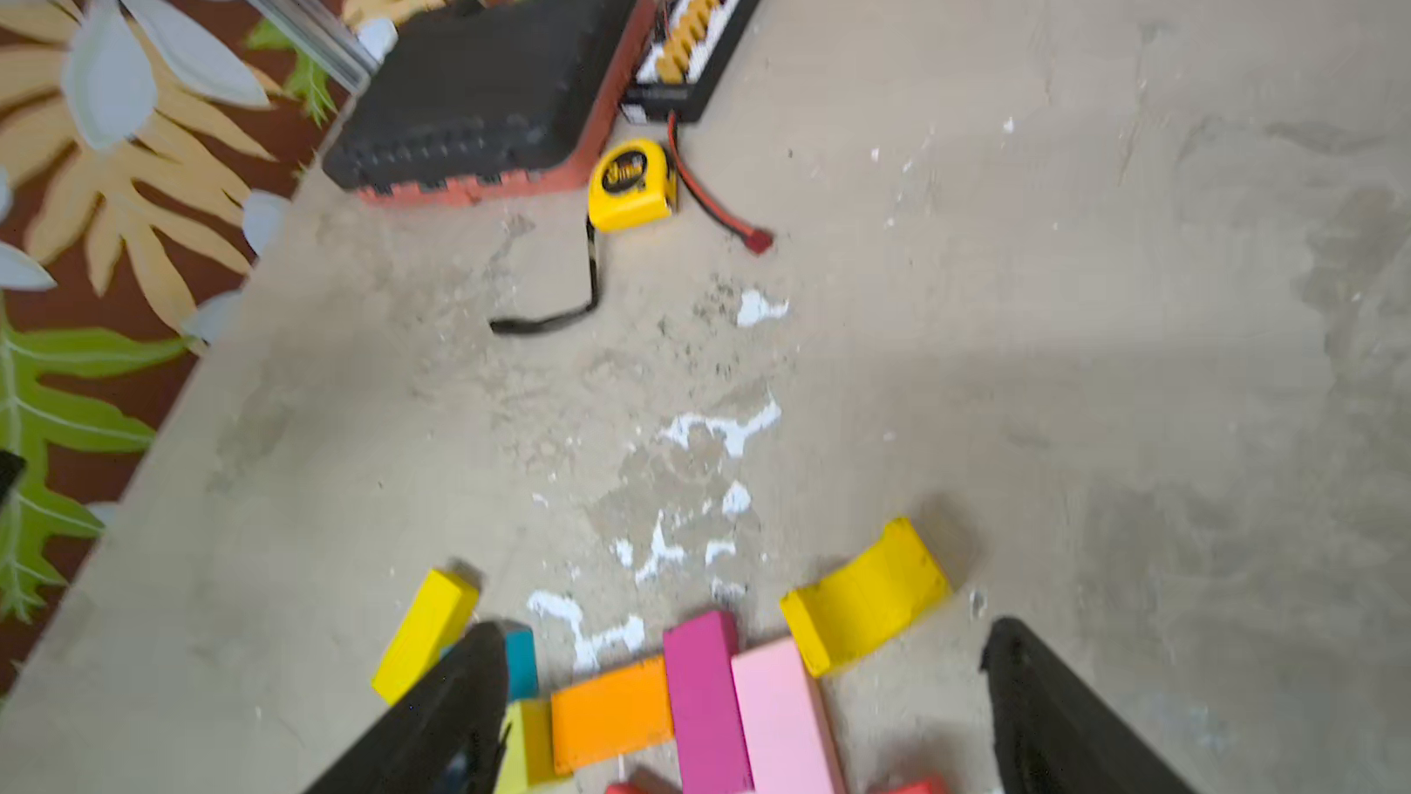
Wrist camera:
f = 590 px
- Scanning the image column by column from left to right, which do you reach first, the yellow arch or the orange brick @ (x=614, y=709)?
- The orange brick
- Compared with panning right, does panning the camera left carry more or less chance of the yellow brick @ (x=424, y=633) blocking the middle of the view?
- More
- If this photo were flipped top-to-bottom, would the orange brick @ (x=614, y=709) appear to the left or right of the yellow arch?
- Left
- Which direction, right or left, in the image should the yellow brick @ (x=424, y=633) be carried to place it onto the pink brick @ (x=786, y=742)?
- Right
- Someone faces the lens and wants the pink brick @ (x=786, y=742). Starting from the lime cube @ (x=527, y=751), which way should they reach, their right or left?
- Left
